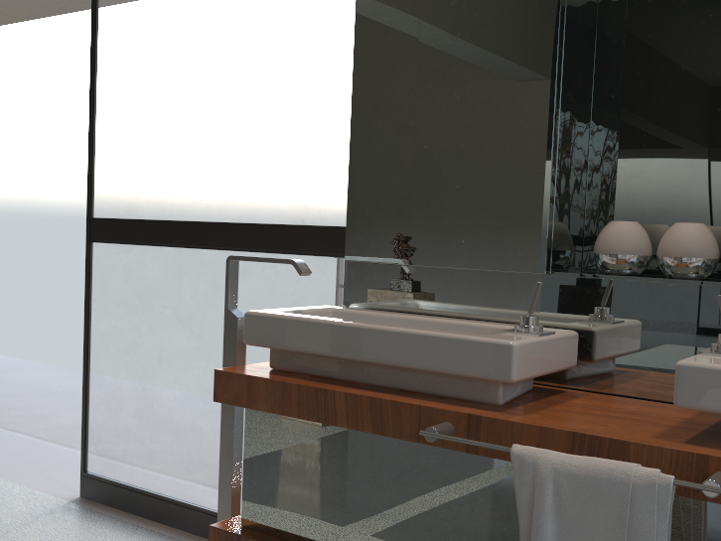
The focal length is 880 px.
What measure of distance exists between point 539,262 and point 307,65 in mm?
3457

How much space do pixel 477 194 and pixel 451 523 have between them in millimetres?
847

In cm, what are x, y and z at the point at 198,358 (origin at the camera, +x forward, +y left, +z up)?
(545, 101, -55)

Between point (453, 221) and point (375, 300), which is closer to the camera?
point (453, 221)

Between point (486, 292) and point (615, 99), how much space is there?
601 mm

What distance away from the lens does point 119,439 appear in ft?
28.7

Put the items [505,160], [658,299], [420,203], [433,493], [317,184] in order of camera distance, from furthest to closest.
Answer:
1. [317,184]
2. [420,203]
3. [505,160]
4. [658,299]
5. [433,493]

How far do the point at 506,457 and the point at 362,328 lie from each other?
18.0 inches

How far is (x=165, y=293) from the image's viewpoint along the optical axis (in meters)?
5.59

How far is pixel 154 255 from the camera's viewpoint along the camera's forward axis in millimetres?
5756

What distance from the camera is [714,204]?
2174 millimetres

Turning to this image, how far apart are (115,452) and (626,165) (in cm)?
714

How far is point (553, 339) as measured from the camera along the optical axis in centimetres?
196

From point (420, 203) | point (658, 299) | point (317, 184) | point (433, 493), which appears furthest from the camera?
point (317, 184)

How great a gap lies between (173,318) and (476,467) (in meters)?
4.04

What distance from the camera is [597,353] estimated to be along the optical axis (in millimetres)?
2118

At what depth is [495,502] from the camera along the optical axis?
1.81 meters

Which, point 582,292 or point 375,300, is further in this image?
point 375,300

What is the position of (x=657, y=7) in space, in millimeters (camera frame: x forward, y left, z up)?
(2248, -746, 660)

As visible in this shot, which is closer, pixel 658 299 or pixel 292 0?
pixel 658 299

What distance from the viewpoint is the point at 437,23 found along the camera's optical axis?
234 cm

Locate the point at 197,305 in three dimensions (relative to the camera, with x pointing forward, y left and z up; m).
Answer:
(5.54, 1.03, -0.22)

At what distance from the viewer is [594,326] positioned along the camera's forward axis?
6.96 ft
